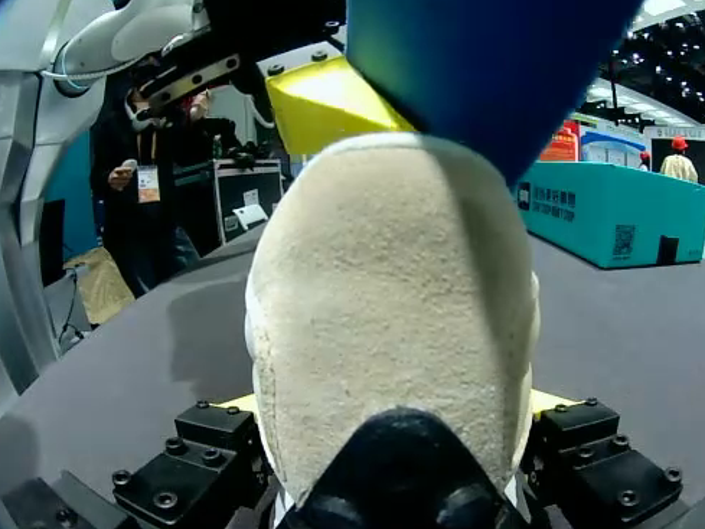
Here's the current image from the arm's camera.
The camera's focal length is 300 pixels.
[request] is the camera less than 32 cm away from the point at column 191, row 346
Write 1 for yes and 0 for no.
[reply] 1
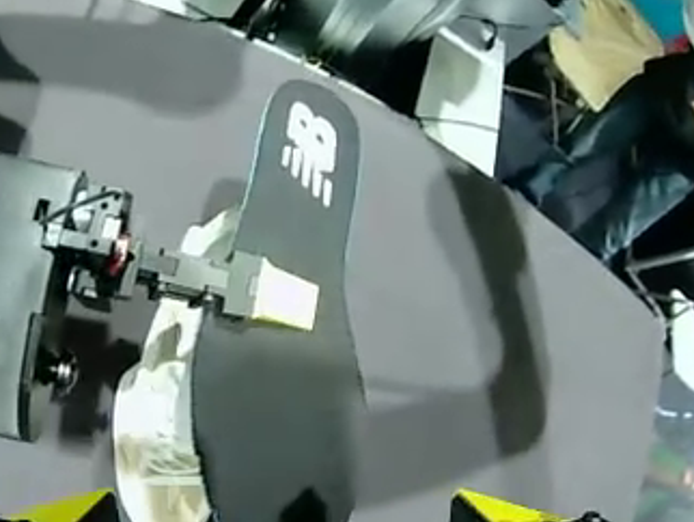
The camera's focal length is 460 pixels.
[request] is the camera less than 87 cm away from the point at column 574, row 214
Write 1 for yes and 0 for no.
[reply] 0
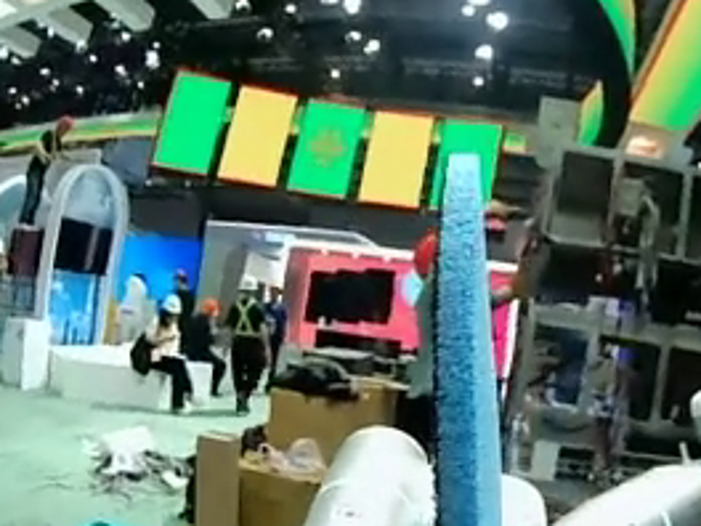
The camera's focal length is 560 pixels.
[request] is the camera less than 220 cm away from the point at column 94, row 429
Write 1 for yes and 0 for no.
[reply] 0
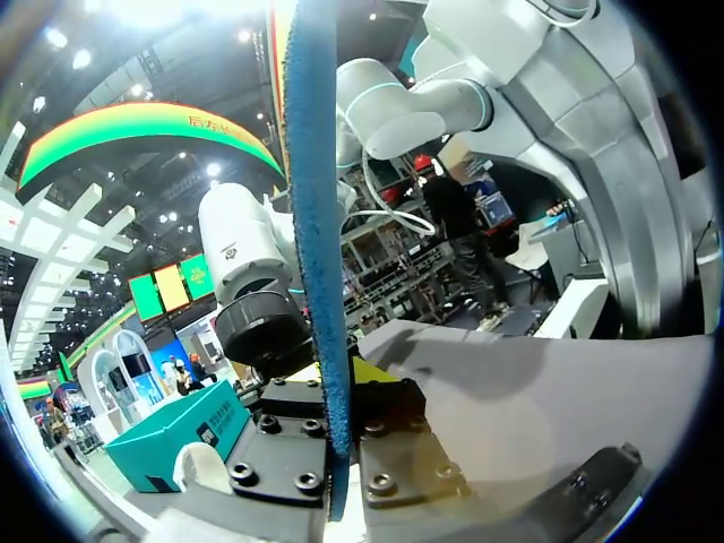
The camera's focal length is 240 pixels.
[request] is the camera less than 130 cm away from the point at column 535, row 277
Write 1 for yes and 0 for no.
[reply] 0
